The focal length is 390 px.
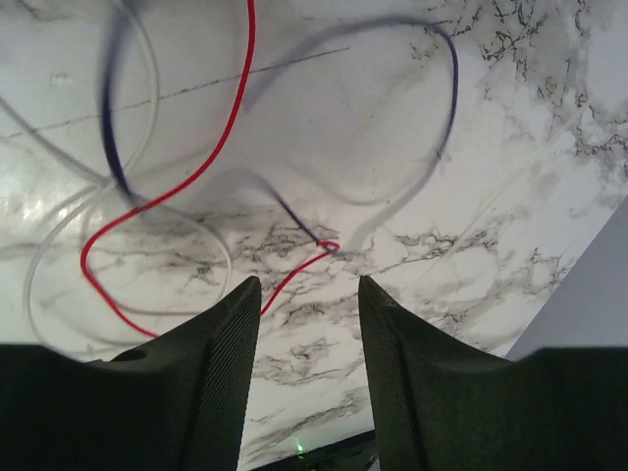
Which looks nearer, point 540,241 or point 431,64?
point 431,64

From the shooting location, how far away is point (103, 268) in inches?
5.69

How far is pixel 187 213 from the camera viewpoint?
148 mm

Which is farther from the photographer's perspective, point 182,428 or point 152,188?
point 152,188

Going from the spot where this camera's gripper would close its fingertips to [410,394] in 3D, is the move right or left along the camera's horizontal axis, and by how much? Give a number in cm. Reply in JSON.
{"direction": "right", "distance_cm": 2.3}

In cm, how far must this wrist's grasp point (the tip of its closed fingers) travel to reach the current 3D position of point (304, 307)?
6.8

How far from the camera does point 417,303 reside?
0.27 meters

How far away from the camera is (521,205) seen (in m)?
0.26

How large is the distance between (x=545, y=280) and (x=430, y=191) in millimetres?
220

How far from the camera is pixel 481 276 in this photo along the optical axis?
290mm

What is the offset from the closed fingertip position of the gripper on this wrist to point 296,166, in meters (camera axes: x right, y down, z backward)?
(-0.002, -0.047, -0.010)

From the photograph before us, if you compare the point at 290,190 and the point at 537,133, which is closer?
the point at 290,190

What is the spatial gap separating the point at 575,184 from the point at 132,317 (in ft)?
0.99

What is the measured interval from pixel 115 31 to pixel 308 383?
0.739 ft

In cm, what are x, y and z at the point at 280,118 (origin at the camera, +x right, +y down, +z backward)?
(-1.3, -4.5, -14.4)

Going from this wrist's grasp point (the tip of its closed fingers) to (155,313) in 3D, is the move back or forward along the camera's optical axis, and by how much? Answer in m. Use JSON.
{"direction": "forward", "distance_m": 0.019}

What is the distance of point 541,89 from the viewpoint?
0.20 m

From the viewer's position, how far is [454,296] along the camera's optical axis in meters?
0.29

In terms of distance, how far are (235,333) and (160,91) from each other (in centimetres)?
7.9

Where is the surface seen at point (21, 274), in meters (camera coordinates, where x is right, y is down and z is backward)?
(-0.102, 0.013, -0.132)

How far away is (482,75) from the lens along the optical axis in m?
0.18

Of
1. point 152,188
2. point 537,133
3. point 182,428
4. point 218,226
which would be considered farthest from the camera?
point 537,133

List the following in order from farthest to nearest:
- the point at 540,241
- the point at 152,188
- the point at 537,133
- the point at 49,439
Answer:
the point at 540,241
the point at 537,133
the point at 152,188
the point at 49,439

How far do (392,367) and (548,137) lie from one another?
8.29 inches

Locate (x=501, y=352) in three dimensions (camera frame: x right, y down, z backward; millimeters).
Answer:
(200, 124, -411)

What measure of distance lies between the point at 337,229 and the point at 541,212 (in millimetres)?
177

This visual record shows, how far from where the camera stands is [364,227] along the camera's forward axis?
7.83 inches
